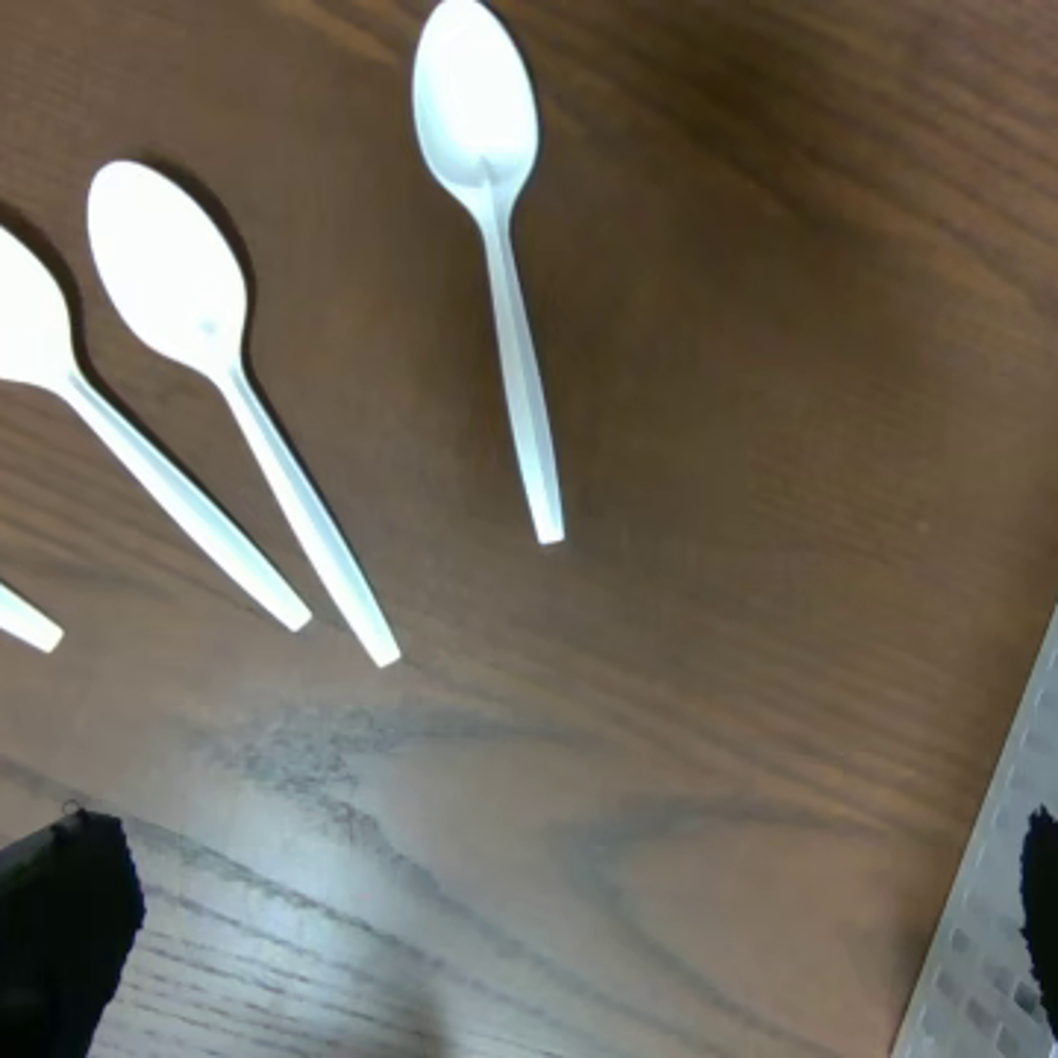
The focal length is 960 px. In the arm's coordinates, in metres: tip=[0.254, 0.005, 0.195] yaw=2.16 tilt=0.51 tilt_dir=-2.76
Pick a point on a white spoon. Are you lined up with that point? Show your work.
White spoon: pixel (160, 248)
Going straight down, the gripper lands at: (490, 667)
Offset right in the picture ≈ -0.101 m
Offset up in the picture ≈ 0.125 m
Picture right, in the arm's axes = (cos(yaw), sin(yaw)) = (cos(2.16), sin(2.16)) = (-0.556, 0.831)
Picture up, in the arm's axes = (-sin(yaw), cos(yaw)) = (-0.831, -0.556)
Move = offset right × picture right + offset up × picture up = -0.101 × (-0.556, 0.831) + 0.125 × (-0.831, -0.556) = (-0.048, -0.153) m
Target = tip + move = (0.254, 0.005) + (-0.048, -0.153) = (0.206, -0.148) m
Distance to move = √((-0.048)² + (-0.153)²) = 0.160 m
Lined up (within 0.02 m)? 0.160 ≥ 0.02, so no
